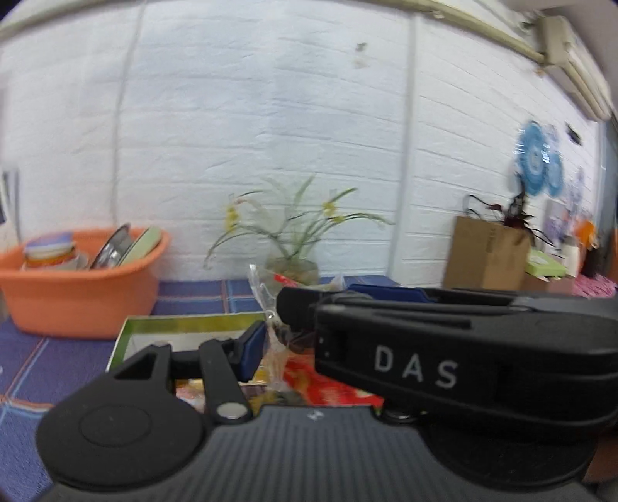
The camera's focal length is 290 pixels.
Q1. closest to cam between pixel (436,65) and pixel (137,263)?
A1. pixel (137,263)

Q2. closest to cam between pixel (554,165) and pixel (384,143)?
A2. pixel (384,143)

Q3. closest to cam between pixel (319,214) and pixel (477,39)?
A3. pixel (319,214)

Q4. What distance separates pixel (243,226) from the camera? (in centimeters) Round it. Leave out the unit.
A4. 55

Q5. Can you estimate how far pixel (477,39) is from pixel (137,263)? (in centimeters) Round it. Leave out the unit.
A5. 108

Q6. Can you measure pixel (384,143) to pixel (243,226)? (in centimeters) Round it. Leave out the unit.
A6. 38

